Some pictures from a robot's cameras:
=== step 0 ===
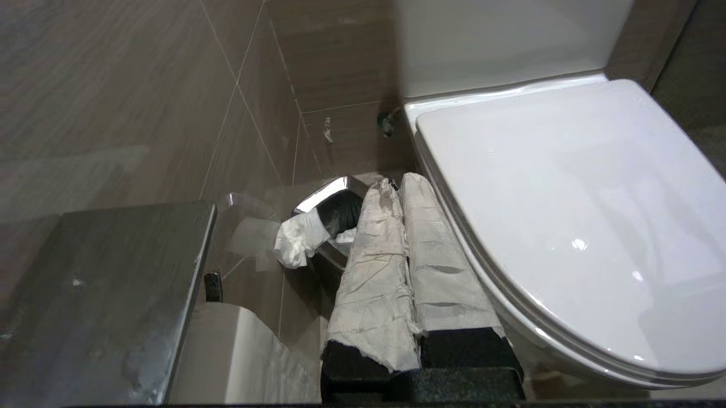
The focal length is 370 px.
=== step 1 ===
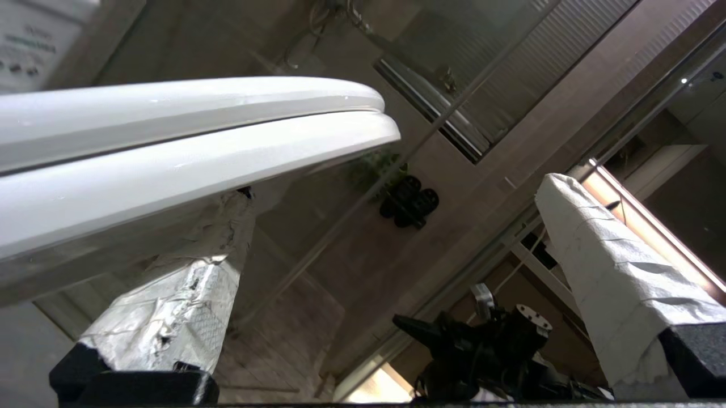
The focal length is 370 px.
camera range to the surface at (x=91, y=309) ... 34.0 in
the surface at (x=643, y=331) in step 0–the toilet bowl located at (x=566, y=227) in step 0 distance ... 5.8 in
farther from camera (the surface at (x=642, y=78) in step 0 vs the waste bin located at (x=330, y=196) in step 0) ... The surface at (x=642, y=78) in step 0
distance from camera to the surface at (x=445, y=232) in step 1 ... 61.1 in
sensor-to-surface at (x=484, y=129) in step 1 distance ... 58.2 in
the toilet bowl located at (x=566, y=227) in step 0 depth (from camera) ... 18.9 in
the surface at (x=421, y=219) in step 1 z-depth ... 60.9 in
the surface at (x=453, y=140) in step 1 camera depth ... 58.9 in
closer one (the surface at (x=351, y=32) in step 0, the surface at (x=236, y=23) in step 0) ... The surface at (x=236, y=23) in step 0
